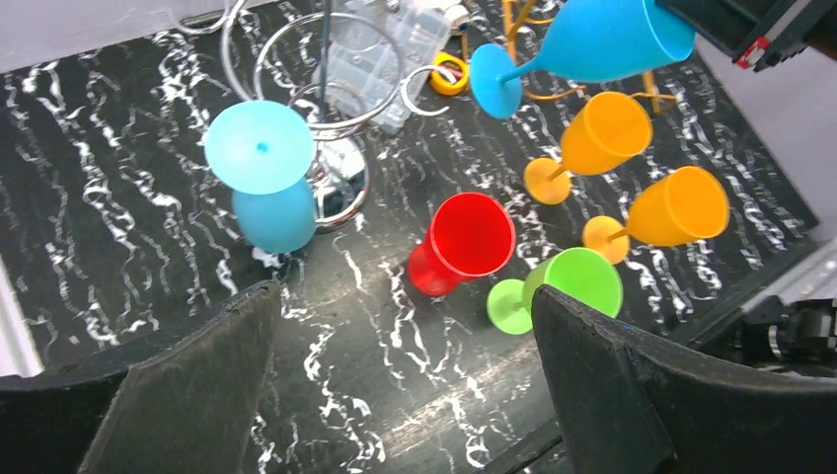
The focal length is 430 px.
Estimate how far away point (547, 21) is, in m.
0.72
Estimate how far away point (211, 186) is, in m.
0.54
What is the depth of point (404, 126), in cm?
61.6
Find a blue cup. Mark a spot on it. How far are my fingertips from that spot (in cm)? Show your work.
Where the fingertips would meet: pixel (403, 292), depth ≈ 14.9 cm
Blue cup: pixel (277, 214), depth ≈ 38.2 cm
Forward = object depth − fingertip depth = 38.2 − 14.9 = 23.3 cm
Right of the fingertips ≈ -11.6 cm
Down from the fingertips ≈ -4.1 cm
Distance = √(forward² + right² + down²) = √(23.3² + (-11.6)² + (-4.1)²) = 26.3 cm
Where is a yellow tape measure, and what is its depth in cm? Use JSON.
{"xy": [448, 88], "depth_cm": 62.9}
